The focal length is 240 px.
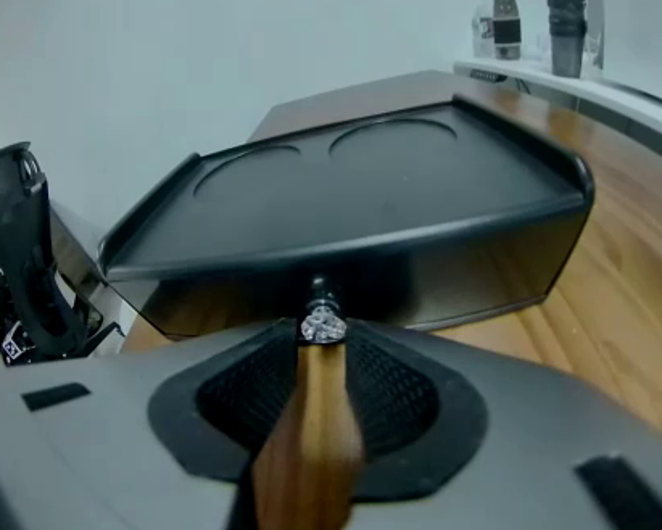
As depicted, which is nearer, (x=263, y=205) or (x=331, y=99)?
(x=263, y=205)

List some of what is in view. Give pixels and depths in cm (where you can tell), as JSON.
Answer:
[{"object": "small faceted knob", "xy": [319, 324], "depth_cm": 11.5}, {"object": "black chair", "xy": [34, 269]}, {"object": "black box", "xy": [364, 195], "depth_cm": 11.3}, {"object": "white counter", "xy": [638, 118]}]

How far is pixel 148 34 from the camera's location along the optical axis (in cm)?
46.2

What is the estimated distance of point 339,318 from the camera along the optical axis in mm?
116

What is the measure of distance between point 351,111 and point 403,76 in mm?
386

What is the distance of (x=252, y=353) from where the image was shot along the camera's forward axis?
8.8 centimetres

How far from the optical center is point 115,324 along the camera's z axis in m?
1.115

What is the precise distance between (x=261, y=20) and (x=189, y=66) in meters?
0.304

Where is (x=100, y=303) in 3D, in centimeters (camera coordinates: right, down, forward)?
(-159.9, 36.7, 135.5)

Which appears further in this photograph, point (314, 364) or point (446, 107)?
point (446, 107)

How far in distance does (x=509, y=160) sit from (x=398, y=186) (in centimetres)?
5.8

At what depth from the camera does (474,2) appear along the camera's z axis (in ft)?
1.470

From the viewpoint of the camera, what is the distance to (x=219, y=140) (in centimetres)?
79.5

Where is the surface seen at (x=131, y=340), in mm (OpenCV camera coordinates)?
(-156, 69, 164)

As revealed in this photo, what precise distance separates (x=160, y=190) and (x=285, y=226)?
0.114m

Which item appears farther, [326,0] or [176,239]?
[326,0]

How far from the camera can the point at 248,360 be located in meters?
0.085

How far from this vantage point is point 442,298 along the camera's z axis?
0.125m
